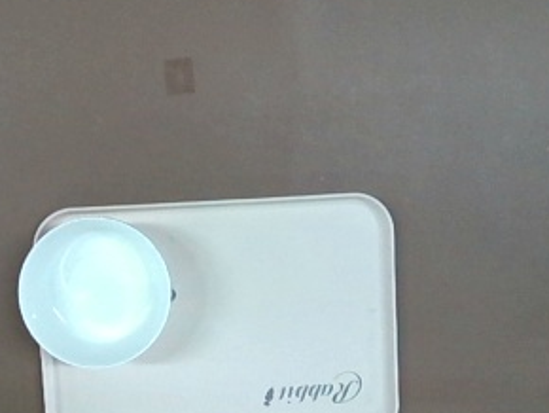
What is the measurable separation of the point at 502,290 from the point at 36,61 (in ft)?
1.463

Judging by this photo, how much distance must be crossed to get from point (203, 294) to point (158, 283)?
0.061 m

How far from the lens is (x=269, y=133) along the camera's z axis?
0.630m

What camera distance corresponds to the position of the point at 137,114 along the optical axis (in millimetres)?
613

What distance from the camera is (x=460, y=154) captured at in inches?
25.85

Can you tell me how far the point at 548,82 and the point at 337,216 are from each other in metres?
0.215

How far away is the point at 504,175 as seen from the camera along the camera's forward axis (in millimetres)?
663

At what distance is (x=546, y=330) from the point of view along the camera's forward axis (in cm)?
67.2

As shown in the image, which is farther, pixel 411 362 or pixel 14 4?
pixel 411 362

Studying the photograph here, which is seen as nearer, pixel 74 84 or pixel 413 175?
pixel 74 84

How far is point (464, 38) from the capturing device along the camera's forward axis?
0.654 meters

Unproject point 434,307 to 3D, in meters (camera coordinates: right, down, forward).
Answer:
(0.138, 0.089, 0.656)

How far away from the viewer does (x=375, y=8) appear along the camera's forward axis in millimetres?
642

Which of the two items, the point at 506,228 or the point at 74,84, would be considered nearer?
the point at 74,84

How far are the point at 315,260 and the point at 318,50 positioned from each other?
17.7 centimetres

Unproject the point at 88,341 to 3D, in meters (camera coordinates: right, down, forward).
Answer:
(-0.153, 0.111, 0.584)

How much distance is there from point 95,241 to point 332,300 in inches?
8.21

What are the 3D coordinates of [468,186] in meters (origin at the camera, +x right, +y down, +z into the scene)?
(0.165, -0.016, 0.658)

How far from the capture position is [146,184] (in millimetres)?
615

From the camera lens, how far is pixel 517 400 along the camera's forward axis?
2.198ft

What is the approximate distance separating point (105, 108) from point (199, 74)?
0.276 feet
